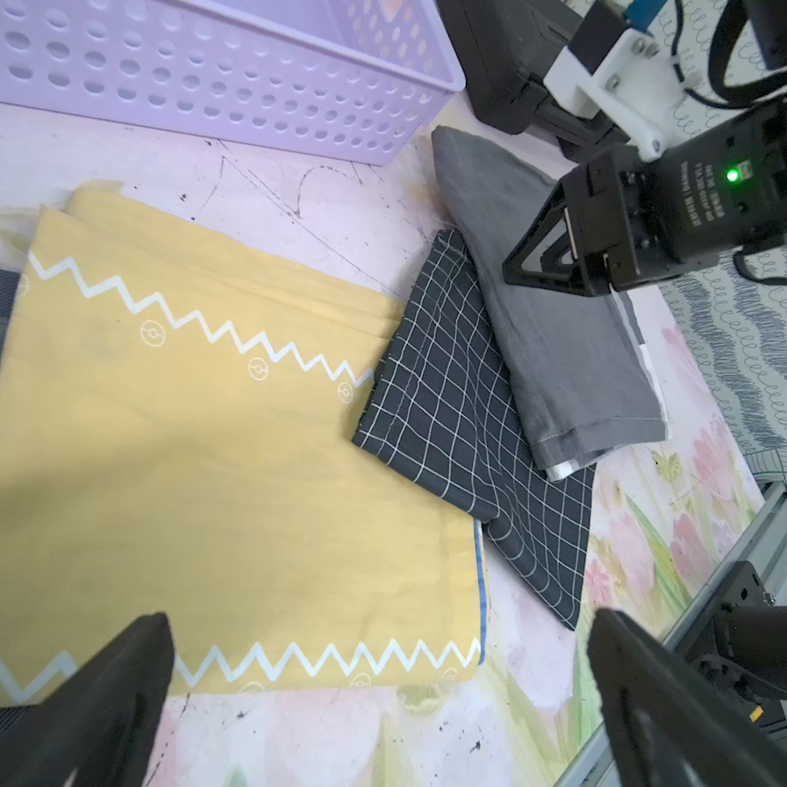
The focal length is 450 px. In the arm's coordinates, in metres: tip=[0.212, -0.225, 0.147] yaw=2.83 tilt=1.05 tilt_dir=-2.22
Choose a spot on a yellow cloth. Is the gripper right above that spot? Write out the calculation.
Yellow cloth: pixel (170, 478)
Spot straight below the gripper: (241, 640)
Gap right in the picture: about -0.040 m
Gap up in the picture: about 0.058 m
Picture right, in the arm's axes = (cos(yaw), sin(yaw)) = (cos(2.83), sin(2.83)) = (-0.952, 0.307)
Picture up, in the arm's axes = (-sin(yaw), cos(yaw)) = (-0.307, -0.952)
Move = gap right * picture right + gap up * picture up = -0.040 * (-0.952, 0.307) + 0.058 * (-0.307, -0.952) = (0.020, -0.067) m
Target = tip + move = (0.212, -0.225) + (0.020, -0.067) = (0.232, -0.292) m
Distance to move = sqrt(0.020^2 + (-0.067)^2) = 0.070 m
Lined up (within 0.02 m)? 0.070 >= 0.02, so no
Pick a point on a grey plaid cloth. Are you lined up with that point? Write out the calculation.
Grey plaid cloth: pixel (439, 425)
Spot straight below the gripper: (241, 640)
Gap right in the picture: about 0.099 m
Gap up in the picture: about 0.107 m
Picture right, in the arm's axes = (cos(yaw), sin(yaw)) = (cos(2.83), sin(2.83)) = (-0.952, 0.307)
Picture up, in the arm's axes = (-sin(yaw), cos(yaw)) = (-0.307, -0.952)
Move = gap right * picture right + gap up * picture up = 0.099 * (-0.952, 0.307) + 0.107 * (-0.307, -0.952) = (-0.127, -0.071) m
Target = tip + move = (0.212, -0.225) + (-0.127, -0.071) = (0.085, -0.296) m
Distance to move = sqrt((-0.127)^2 + (-0.071)^2) = 0.145 m
Lined up (within 0.02 m)? 0.145 >= 0.02, so no
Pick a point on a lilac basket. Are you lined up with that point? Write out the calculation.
Lilac basket: pixel (302, 75)
Spot straight below the gripper: (241, 640)
Gap right in the picture: about -0.020 m, ignoring height (the point only appears right of the landing spot because of the viewpoint)
Gap up in the picture: about 0.268 m
Picture right, in the arm's axes = (cos(yaw), sin(yaw)) = (cos(2.83), sin(2.83)) = (-0.952, 0.307)
Picture up, in the arm's axes = (-sin(yaw), cos(yaw)) = (-0.307, -0.952)
Move = gap right * picture right + gap up * picture up = -0.020 * (-0.952, 0.307) + 0.268 * (-0.307, -0.952) = (-0.063, -0.261) m
Target = tip + move = (0.212, -0.225) + (-0.063, -0.261) = (0.149, -0.486) m
Distance to move = sqrt((-0.063)^2 + (-0.261)^2) = 0.268 m
Lined up (within 0.02 m)? 0.268 >= 0.02, so no
